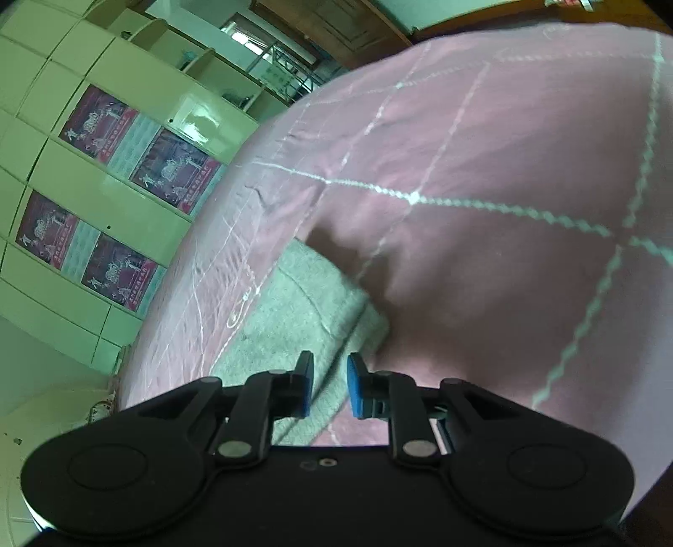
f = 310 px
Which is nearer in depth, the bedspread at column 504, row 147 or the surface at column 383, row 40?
bedspread at column 504, row 147

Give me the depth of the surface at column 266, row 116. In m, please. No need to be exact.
1.8

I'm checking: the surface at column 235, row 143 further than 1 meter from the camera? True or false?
True.

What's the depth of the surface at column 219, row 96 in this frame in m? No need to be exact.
1.5

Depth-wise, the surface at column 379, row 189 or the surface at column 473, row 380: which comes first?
surface at column 473, row 380

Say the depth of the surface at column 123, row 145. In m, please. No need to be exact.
1.4

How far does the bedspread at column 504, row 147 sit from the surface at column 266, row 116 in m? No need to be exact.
2.0

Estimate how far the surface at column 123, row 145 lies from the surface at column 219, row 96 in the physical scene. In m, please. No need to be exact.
0.6

